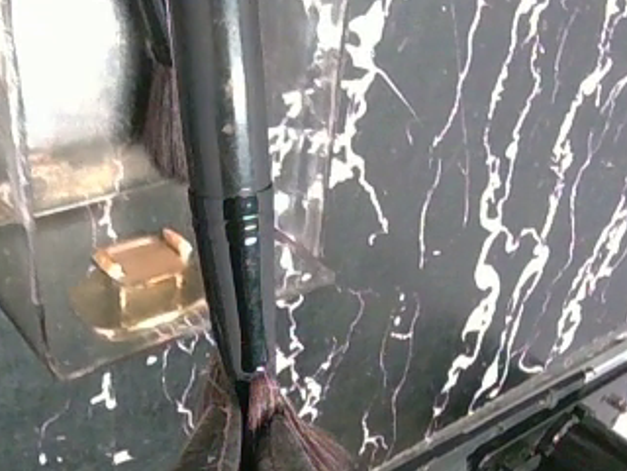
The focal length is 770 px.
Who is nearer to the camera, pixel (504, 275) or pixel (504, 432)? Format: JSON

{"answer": "pixel (504, 275)"}

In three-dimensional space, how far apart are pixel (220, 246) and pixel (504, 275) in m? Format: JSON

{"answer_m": 0.307}

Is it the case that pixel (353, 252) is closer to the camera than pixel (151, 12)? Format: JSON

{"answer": false}

